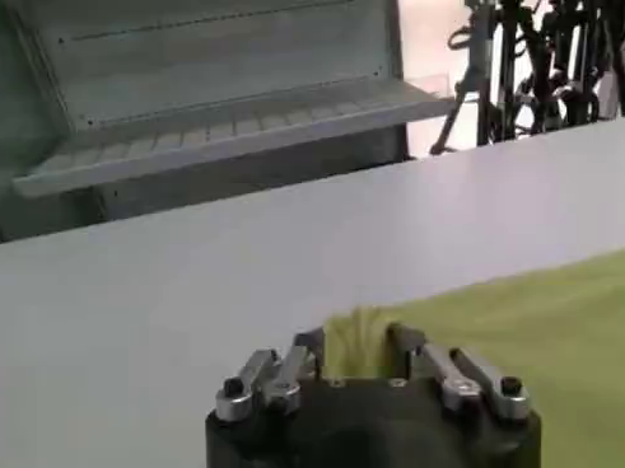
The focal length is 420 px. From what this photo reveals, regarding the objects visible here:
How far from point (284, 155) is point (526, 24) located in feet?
2.313

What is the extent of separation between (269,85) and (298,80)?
0.083 metres

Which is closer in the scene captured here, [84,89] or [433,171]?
[433,171]

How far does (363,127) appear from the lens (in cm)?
90.2

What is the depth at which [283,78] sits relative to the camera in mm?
1170

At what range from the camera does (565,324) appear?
21.4 centimetres

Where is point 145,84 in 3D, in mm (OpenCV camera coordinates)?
(-430, -387, 1110)

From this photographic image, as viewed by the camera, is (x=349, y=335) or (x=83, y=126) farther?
(x=83, y=126)

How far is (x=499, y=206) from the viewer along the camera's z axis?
33.6 cm

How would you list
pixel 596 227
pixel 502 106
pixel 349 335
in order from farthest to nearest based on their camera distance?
1. pixel 502 106
2. pixel 596 227
3. pixel 349 335

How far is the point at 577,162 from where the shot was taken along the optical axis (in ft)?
1.273

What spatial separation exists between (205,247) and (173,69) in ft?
3.022

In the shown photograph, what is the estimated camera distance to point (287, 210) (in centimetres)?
38.5

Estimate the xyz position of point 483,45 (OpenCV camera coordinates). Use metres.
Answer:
(0.329, -0.364, 0.793)

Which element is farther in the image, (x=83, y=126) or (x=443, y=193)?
(x=83, y=126)

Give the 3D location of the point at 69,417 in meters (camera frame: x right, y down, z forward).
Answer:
(-0.120, 0.091, 0.211)

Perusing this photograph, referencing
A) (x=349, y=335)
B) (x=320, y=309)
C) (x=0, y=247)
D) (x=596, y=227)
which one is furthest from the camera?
(x=0, y=247)

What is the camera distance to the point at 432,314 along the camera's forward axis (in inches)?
9.23

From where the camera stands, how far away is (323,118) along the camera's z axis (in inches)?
35.73

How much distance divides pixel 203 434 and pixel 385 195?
0.257m

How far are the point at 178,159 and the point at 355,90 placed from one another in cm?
50.1

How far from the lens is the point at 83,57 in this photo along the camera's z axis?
1059 millimetres

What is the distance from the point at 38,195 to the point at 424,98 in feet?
2.695
